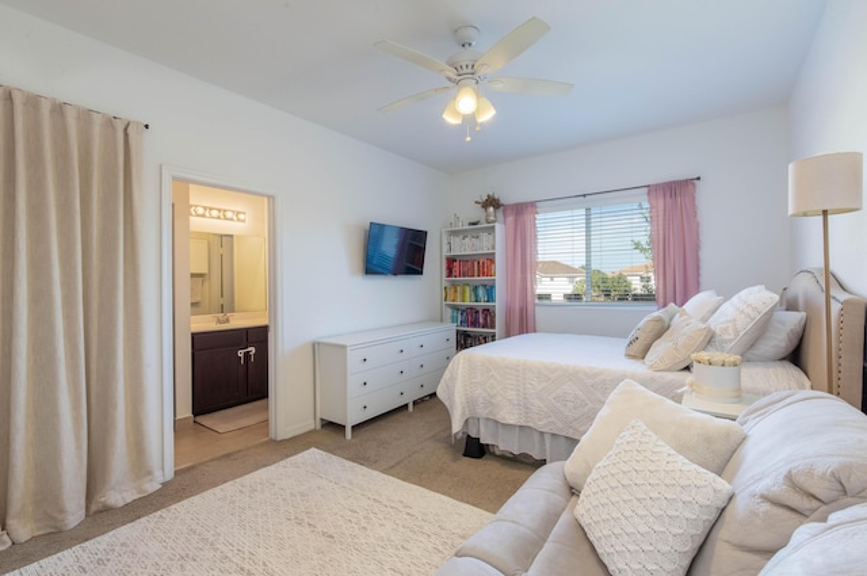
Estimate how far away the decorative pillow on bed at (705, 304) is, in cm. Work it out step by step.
Endpoints: (714, 290), (691, 317)
Real size ≈ 24.4 cm
Size in the image = √((714 − 691)² + (317 − 290)²) = 35 px
Focal length ≈ 390 px
Distance = focal length × real size / size in the image = 390 × 24.4 / 35 = 271.9 cm
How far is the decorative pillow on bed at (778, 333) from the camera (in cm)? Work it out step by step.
Endpoints: (744, 360), (805, 313)
Real size ≈ 44.3 cm
Size in the image = √((805 − 744)² + (360 − 313)²) = 77 px
Distance = focal length × real size / size in the image = 390 × 44.3 / 77 = 224.4 cm
